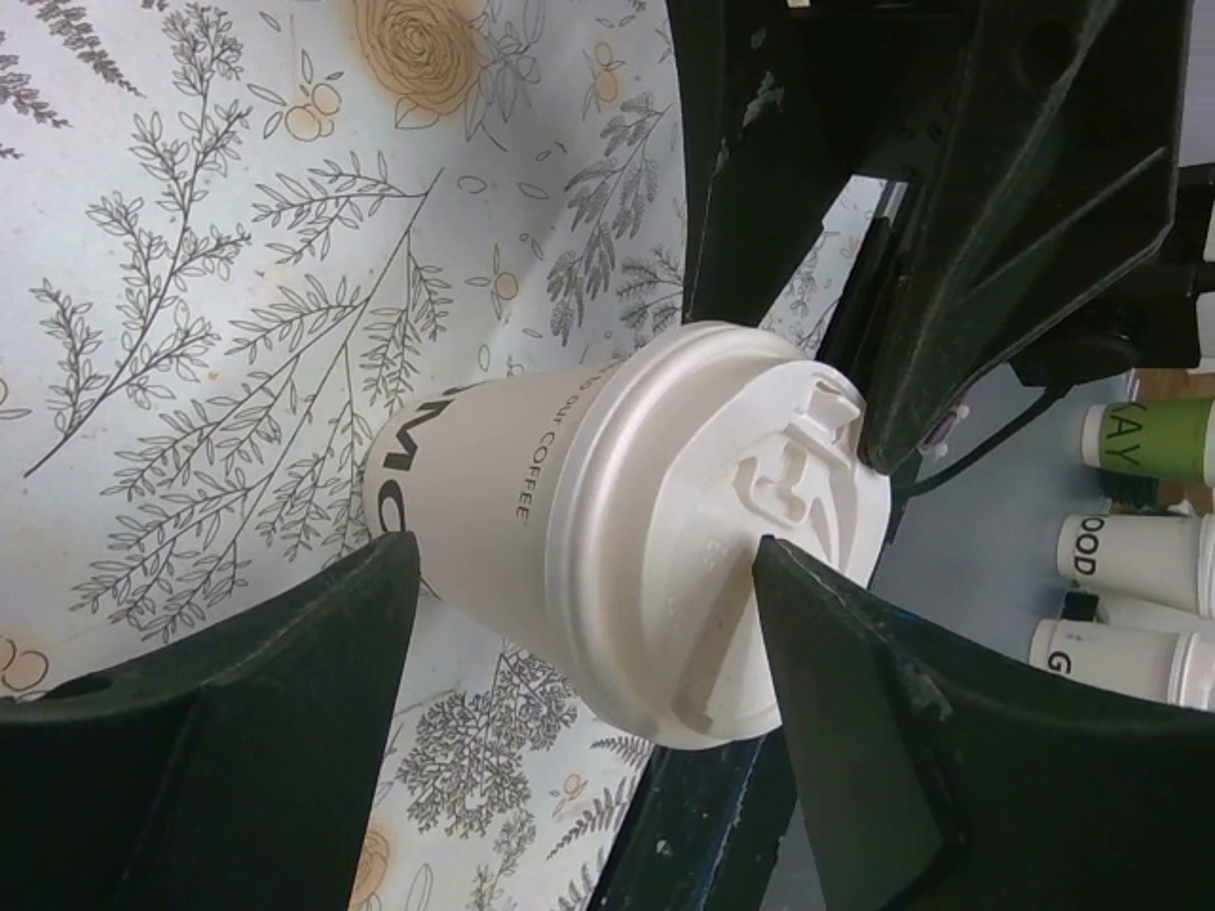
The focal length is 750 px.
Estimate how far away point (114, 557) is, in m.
0.178
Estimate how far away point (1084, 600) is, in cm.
71.6
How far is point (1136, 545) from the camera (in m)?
0.652
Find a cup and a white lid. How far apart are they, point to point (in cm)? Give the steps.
Cup: pixel (1162, 441), depth ≈ 66.8 cm
White lid: pixel (714, 446), depth ≈ 13.3 cm
Difference in the image plane ≈ 49.6 cm
Depth difference = 66.8 − 13.3 = 53.5 cm
Distance = √(difference in the image plane² + depth difference²) = √(49.6² + 53.5²) = 73.0 cm
